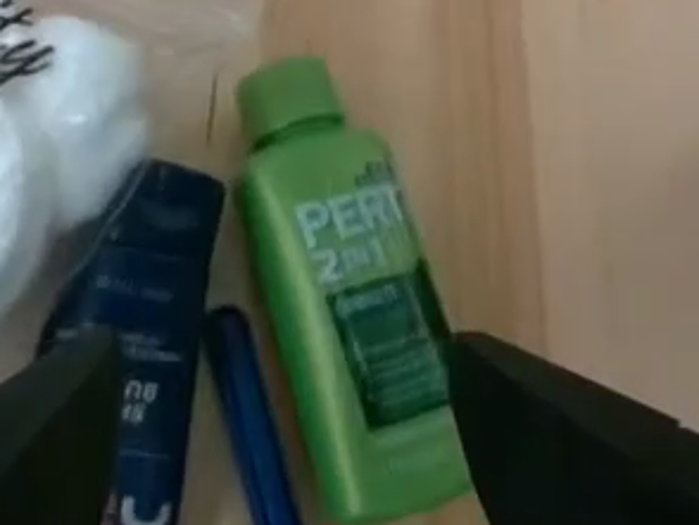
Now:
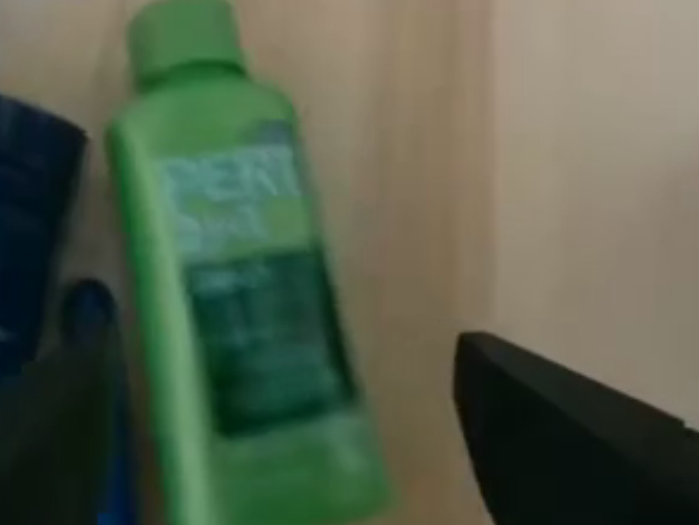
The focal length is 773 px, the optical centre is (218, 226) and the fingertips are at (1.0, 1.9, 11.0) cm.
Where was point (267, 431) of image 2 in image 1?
[404, 423]
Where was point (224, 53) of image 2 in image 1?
[330, 108]
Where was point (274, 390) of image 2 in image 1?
[409, 390]
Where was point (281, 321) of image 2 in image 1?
[406, 332]
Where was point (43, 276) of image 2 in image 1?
[200, 308]
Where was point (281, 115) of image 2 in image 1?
[380, 156]
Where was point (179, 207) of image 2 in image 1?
[316, 244]
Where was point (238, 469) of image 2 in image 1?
[381, 456]
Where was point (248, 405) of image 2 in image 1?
[392, 403]
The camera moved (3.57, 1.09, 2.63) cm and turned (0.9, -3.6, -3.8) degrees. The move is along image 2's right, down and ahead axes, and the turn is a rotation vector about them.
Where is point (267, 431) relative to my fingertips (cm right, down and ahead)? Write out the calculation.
Match in image 1: (404, 423)
Lens distortion: small
With the camera's turn undone = (404, 423) rotated by (-0.9, 3.6, 3.8) degrees = (443, 453)
Parallax in x = 443 − 267 = 176 px
Pixels from centre = 443 − 218 = 225 px
Depth = (focal length × move right − pixels from centre × move ahead) ÷ parallax = (773 × 3.57 − 225 × 2.63) ÷ 176 = (2759.61 − 591.75) ÷ 176 = 2167.86 ÷ 176 = 12.3 cm
Right of the camera = (x − centre x) × depth ÷ focal length = (267 − 218) × 12.3 ÷ 773 = 0.8 cm
Down from the camera = (y − centre y) × depth ÷ focal length = (431 − 226) × 12.3 ÷ 773 = 3.3 cm
From the fingertips = (right, down, depth) − fingertips = (0.8, 3.3, 12.3) − (1.0, 1.9, 11.0) = (-0.2, 1.4, 1.3) cm
Is that point where the fingertips would close? maybe
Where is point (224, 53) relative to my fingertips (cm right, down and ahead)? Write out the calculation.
Match in image 1: (330, 108)
Lens distortion: small
With the camera's turn undone = (330, 108) rotated by (-0.9, 3.6, 3.8) degrees = (387, 128)
Parallax in x = 387 − 224 = 163 px
Pixels from centre = 387 − 218 = 169 px
Depth = (focal length × move right − pixels from centre × move ahead) ÷ parallax = (773 × 3.57 − 169 × 2.63) ÷ 163 = (2759.61 − 444.47) ÷ 163 = 2315.14 ÷ 163 = 14.2 cm
Right of the camera = (x − centre x) × depth ÷ focal length = (224 − 218) × 14.2 ÷ 773 = 0.1 cm
Down from the camera = (y − centre y) × depth ÷ focal length = (53 − 226) × 14.2 ÷ 773 = -3.2 cm
From the fingertips = (right, down, depth) − fingertips = (0.1, -3.2, 14.2) − (1.0, 1.9, 11.0) = (-0.9, -5.1, 3.2) cm
Is that point where the fingertips would close? no
